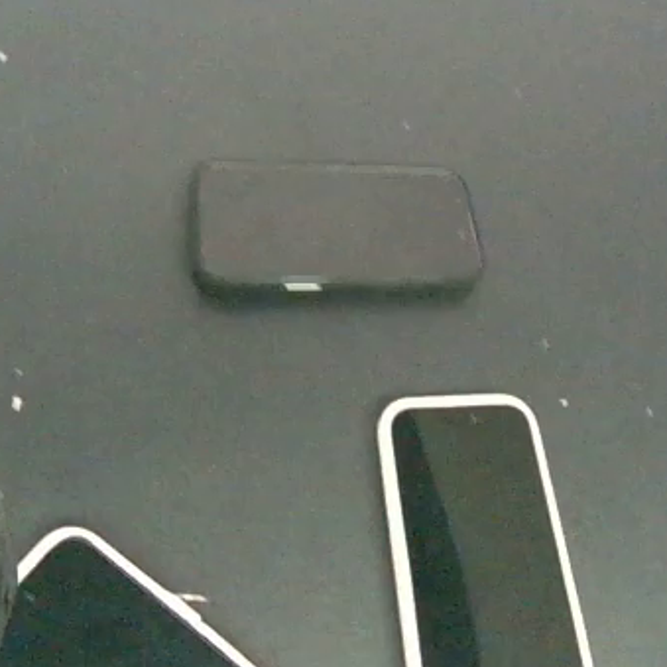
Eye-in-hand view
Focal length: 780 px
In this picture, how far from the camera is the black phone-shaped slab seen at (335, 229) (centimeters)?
39.7
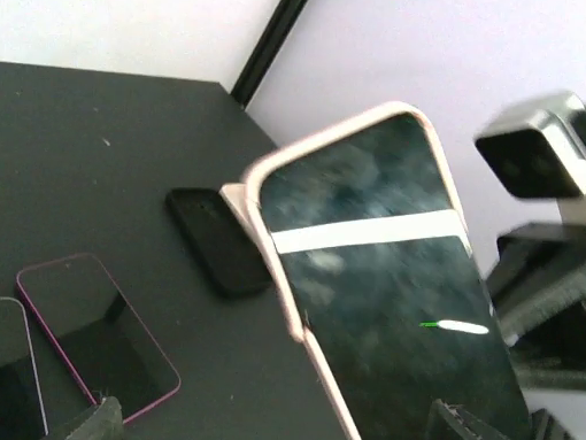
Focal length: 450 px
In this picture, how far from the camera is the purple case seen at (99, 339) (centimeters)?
35.6
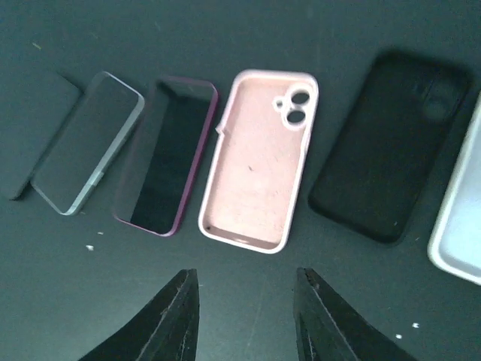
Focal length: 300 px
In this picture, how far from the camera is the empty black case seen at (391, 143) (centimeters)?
22.5
